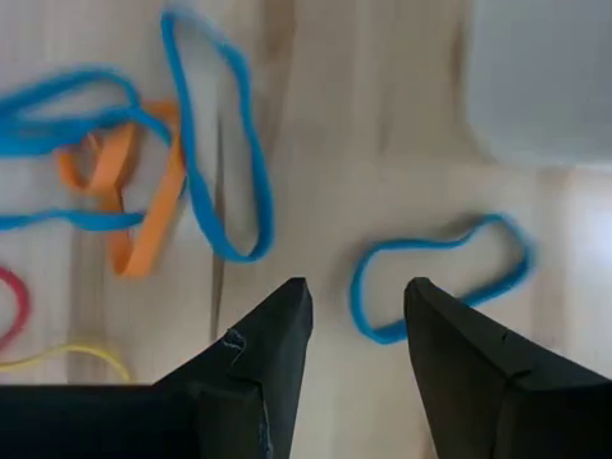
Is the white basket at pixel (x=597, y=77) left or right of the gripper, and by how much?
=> Something like 4.6 cm right.
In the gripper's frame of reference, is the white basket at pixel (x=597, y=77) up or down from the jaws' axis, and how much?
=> Move 5.5 cm up.
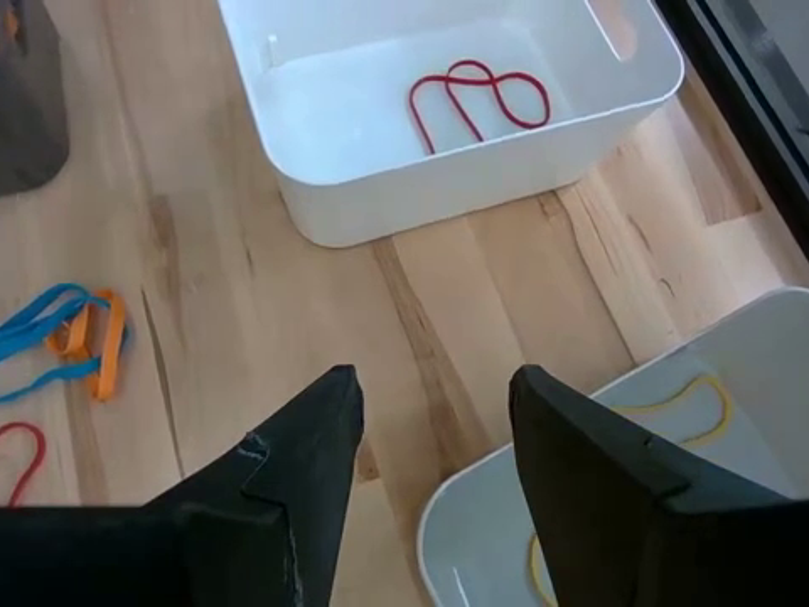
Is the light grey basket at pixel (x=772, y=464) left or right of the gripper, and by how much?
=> Something like 17.8 cm right.
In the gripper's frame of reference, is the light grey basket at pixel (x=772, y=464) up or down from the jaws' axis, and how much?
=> Move 11.6 cm down.
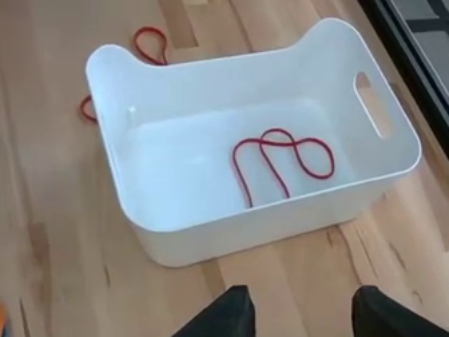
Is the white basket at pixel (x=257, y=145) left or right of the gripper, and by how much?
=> Something like 2.1 cm left.
